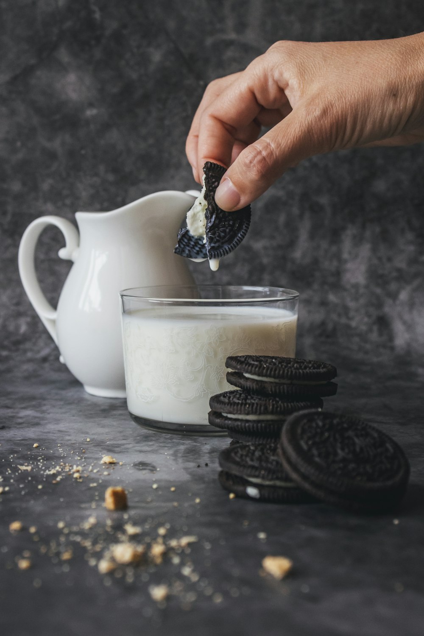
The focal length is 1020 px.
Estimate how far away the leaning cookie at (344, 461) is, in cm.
37.0
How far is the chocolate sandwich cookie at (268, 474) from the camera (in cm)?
38.1
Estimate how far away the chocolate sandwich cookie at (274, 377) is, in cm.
41.4
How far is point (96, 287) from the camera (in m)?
0.522
